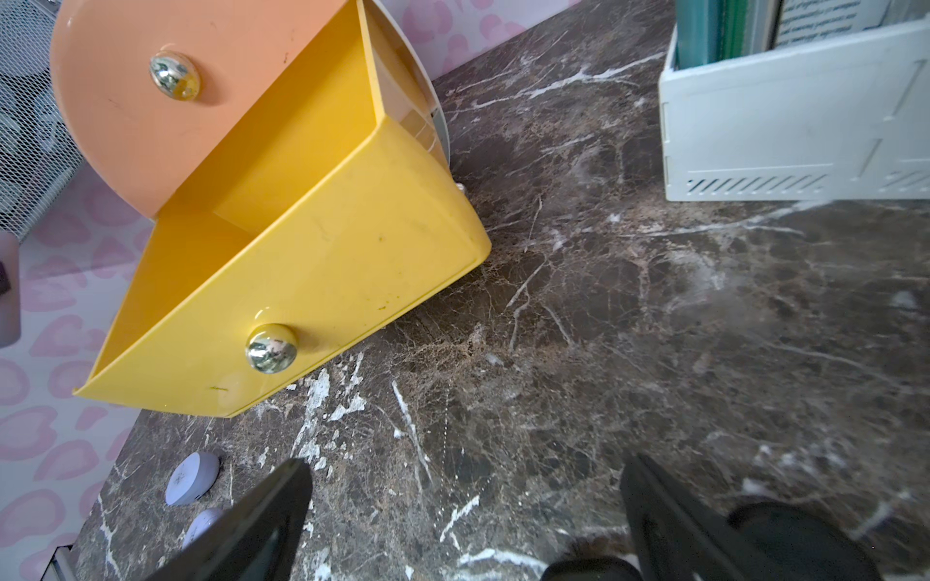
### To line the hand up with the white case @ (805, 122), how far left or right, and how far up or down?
right by 0.16 m, up by 0.09 m

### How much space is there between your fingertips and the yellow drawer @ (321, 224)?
0.10 m

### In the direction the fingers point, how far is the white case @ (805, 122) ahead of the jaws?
0.10 m

